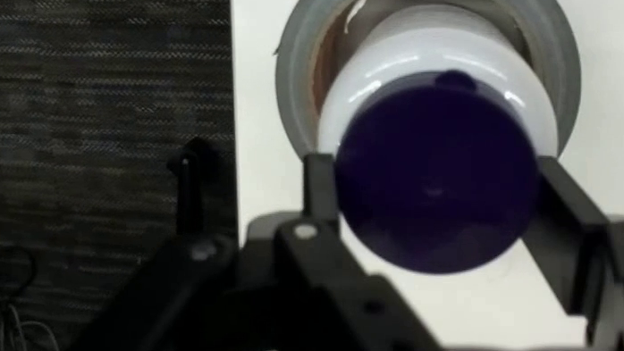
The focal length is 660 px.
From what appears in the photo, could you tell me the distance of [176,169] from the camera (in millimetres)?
1130

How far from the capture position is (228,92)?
44.29 inches

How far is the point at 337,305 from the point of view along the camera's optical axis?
0.319 ft

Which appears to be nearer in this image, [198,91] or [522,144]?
[522,144]

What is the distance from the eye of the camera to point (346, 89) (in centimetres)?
17.0

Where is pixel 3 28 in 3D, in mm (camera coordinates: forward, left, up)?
(1166, 556, 266)

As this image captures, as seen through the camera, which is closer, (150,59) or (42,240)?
(150,59)

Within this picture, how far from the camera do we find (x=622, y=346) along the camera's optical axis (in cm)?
10.0

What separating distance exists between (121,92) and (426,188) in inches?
42.82

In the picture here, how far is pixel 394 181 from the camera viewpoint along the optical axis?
151 mm

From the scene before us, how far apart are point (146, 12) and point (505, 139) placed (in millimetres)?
1051

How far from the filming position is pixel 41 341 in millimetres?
1349

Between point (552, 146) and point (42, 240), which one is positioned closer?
point (552, 146)

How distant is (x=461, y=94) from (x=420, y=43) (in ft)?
0.085

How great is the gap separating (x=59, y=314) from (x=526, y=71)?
1324 millimetres

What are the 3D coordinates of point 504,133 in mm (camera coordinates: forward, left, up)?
(145, -43, 9)

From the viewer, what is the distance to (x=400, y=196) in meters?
0.151

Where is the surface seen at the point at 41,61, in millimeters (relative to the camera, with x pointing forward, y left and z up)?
(1172, 488, 207)

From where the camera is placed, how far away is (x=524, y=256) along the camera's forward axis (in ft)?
0.938

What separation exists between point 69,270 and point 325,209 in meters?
1.262

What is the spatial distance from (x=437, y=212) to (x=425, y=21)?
5.8 cm

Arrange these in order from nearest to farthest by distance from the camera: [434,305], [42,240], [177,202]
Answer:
1. [434,305]
2. [177,202]
3. [42,240]

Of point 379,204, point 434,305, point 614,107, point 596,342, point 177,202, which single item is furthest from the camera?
point 177,202
